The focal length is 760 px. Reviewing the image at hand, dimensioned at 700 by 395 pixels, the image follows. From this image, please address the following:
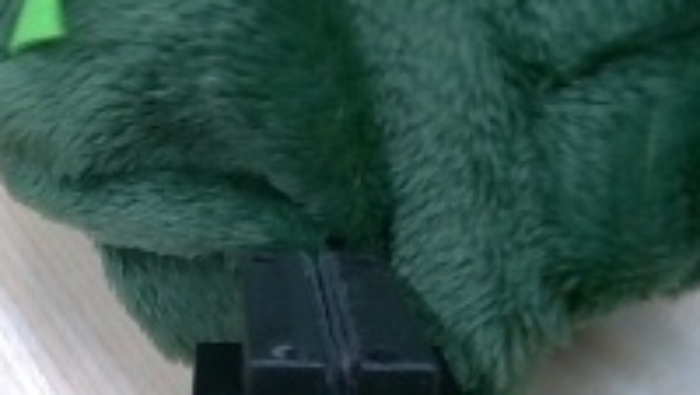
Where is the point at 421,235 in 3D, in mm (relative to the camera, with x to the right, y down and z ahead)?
(8, 5, 96)

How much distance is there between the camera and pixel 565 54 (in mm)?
105

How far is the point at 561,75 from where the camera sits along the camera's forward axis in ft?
0.350

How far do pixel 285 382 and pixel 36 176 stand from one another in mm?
64

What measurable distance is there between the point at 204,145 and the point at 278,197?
0.067ft

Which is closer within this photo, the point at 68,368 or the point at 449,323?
the point at 449,323

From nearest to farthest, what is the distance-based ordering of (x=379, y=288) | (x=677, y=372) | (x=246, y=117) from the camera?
(x=379, y=288) < (x=246, y=117) < (x=677, y=372)

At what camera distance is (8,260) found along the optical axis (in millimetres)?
148

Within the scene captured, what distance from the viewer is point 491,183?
0.111 meters

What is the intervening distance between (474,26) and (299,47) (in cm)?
2.4

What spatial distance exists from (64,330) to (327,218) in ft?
0.230

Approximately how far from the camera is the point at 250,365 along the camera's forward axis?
72 mm

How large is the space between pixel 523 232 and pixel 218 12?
0.168 feet

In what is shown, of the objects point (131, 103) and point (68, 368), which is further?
point (68, 368)

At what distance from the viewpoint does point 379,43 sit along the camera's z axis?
0.112 metres

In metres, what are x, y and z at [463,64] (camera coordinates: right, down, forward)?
(0.015, -0.018, 0.109)

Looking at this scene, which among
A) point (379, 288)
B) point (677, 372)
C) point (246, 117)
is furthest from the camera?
point (677, 372)

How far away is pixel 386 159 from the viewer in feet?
0.381

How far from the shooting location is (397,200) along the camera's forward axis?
0.101m

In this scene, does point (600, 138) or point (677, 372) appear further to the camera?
point (677, 372)

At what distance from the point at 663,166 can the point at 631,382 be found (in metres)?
0.044

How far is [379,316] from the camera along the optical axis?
80 millimetres

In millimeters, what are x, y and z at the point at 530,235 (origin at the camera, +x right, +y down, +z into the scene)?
(23, 5, 104)
